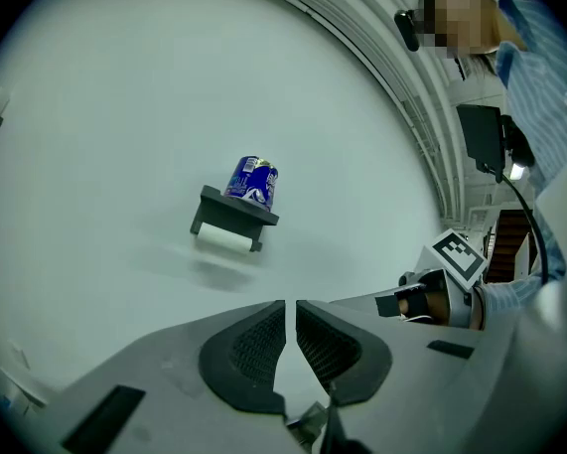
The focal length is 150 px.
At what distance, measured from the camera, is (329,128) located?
546mm

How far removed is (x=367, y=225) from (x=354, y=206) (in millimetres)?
142

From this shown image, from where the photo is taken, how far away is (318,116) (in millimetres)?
519

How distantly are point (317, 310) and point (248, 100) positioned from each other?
21.60 inches

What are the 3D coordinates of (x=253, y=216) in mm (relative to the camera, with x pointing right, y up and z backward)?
(-61, 23, -304)

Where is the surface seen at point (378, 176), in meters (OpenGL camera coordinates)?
(0.541, 0.290, -0.742)

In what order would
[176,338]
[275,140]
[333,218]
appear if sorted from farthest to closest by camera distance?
[333,218] → [275,140] → [176,338]

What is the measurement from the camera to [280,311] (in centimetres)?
9.6

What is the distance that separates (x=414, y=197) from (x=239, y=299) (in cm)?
162.6

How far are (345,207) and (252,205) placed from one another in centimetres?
42.1

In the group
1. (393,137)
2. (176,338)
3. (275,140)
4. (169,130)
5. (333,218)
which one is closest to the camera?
(176,338)

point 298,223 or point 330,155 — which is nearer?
point 298,223

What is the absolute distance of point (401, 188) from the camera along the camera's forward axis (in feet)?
3.07

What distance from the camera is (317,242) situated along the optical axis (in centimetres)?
50.3

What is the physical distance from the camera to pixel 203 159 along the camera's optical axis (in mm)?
330

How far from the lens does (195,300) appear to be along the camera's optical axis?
318 mm

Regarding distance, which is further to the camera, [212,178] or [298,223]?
[298,223]

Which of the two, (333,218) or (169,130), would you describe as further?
(333,218)

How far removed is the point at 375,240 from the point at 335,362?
2.582ft

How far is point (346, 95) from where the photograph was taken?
0.63 metres

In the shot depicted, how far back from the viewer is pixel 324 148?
52.7 centimetres

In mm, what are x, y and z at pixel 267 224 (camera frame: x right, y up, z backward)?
(-39, 7, -362)

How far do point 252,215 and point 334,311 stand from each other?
250 millimetres
